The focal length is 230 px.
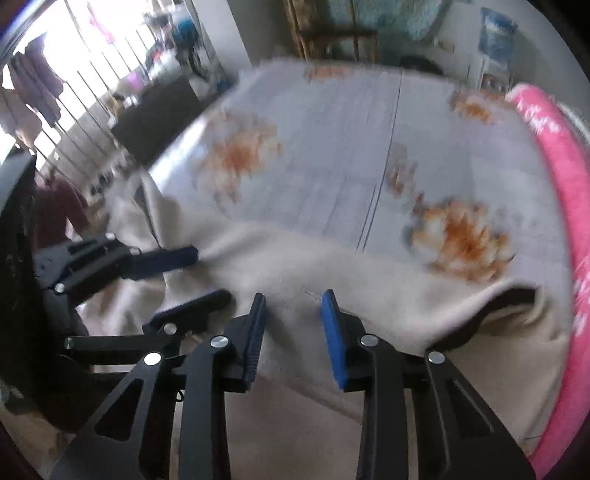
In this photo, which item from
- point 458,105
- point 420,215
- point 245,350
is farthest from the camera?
point 458,105

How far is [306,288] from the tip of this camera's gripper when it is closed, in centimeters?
2.4

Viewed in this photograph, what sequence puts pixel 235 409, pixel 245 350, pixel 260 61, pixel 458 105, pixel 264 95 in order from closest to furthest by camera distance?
1. pixel 245 350
2. pixel 235 409
3. pixel 458 105
4. pixel 264 95
5. pixel 260 61

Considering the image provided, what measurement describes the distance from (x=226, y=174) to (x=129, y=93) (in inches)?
65.72

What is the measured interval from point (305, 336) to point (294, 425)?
6.9cm

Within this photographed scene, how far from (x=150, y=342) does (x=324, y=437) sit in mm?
124

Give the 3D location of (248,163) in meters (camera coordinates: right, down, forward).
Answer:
(-0.053, -0.099, 0.261)

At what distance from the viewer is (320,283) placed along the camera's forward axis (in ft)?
0.497

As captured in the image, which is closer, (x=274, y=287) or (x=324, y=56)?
(x=274, y=287)

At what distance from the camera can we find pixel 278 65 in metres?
0.424

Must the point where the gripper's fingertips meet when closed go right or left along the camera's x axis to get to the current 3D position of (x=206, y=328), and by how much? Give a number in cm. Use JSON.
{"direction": "left", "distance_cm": 6.2}

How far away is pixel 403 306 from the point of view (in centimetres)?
12.9

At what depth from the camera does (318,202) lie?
21.3cm

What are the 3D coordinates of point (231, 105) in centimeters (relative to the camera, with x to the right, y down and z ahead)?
(-11.4, -26.1, 35.6)

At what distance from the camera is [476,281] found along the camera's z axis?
14.1cm

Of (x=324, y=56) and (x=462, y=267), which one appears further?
(x=324, y=56)

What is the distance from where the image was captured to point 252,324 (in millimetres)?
92

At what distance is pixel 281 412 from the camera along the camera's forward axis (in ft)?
0.417

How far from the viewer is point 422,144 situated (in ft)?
0.727

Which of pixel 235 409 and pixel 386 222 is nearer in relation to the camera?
pixel 235 409

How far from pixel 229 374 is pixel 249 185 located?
0.208m

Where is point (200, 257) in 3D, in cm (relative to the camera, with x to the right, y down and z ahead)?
(-7.6, 1.1, 17.9)

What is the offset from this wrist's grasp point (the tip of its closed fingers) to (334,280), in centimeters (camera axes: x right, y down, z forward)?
(2.8, -1.2, 2.2)

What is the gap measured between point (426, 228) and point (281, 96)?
1.050 feet

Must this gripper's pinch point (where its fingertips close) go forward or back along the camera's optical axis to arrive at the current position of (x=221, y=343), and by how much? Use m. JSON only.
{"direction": "back", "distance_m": 0.054}

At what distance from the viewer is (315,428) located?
4.54 inches

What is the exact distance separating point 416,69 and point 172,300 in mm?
1530
